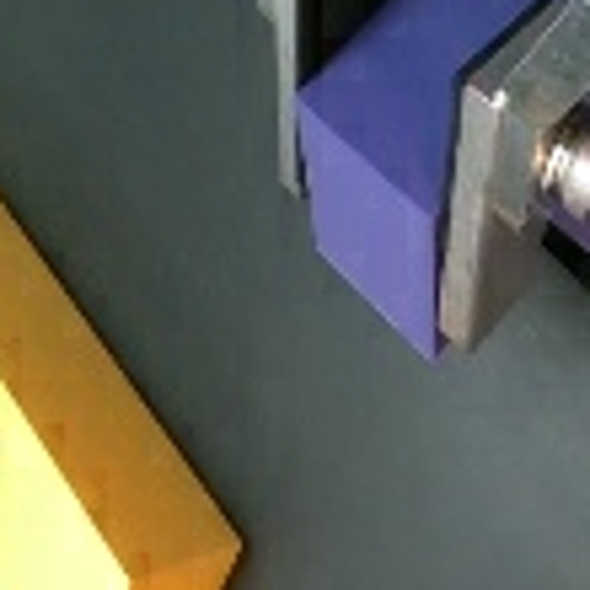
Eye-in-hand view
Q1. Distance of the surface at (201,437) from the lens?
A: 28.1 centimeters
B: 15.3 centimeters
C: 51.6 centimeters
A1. A

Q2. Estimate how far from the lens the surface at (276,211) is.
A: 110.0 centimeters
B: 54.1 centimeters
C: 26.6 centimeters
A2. C

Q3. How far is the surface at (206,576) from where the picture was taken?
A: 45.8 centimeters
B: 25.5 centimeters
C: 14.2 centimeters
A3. B

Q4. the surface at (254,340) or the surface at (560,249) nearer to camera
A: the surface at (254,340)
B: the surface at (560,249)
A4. B

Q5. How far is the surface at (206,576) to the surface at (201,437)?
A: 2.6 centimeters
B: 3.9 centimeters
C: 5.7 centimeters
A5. B

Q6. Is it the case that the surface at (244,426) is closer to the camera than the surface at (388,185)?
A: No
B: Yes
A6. A

